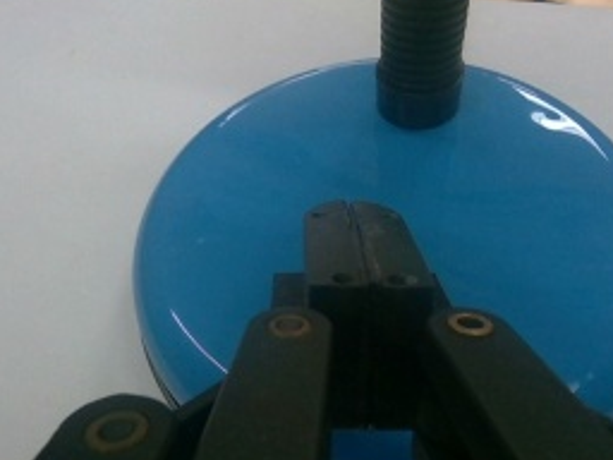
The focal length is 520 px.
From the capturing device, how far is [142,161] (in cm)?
19.1

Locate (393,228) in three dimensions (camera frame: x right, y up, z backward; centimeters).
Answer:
(1.7, 0.0, -9.9)

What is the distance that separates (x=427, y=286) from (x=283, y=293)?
2.7cm

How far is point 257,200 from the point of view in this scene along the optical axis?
14.1 centimetres

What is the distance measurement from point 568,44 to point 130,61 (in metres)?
0.18

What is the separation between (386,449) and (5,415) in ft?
0.33

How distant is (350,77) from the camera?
6.66 inches

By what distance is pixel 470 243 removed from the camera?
0.13m

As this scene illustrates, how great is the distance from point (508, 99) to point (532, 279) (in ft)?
0.21

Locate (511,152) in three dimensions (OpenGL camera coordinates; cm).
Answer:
(5.7, 2.1, -14.4)

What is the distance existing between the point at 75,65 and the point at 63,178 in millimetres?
71

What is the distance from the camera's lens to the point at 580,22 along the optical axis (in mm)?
220

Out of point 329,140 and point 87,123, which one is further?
point 87,123

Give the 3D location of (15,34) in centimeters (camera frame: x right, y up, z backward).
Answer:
(-14.1, 9.4, -25.6)

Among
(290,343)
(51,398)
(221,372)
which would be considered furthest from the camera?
(51,398)

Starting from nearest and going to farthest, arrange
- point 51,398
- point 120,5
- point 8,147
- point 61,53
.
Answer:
point 51,398 → point 8,147 → point 61,53 → point 120,5

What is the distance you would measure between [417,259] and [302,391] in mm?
36

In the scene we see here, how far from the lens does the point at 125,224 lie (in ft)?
0.57

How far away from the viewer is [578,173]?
0.14 metres

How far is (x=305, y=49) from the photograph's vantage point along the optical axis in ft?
0.73

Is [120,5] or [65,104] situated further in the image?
[120,5]

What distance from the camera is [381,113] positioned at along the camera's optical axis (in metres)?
0.16

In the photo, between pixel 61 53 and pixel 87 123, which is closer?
pixel 87 123
